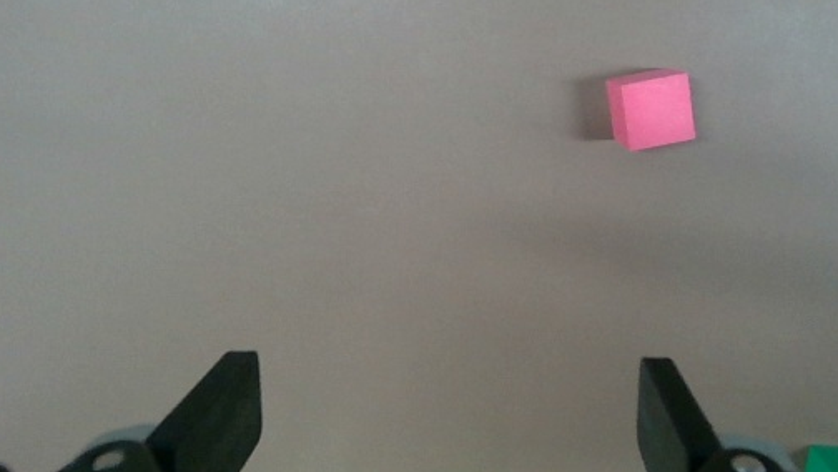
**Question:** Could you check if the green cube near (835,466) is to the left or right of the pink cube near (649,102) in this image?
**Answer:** right

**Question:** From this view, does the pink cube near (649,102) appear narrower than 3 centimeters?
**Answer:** nope

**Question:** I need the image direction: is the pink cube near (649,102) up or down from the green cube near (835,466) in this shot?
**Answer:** up

